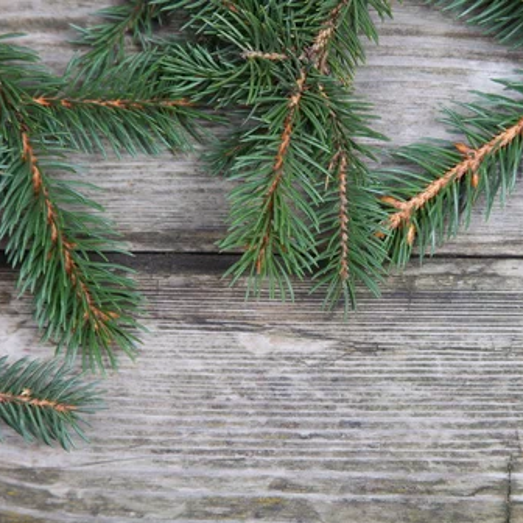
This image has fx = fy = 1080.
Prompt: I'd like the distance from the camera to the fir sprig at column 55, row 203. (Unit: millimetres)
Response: About 501 millimetres

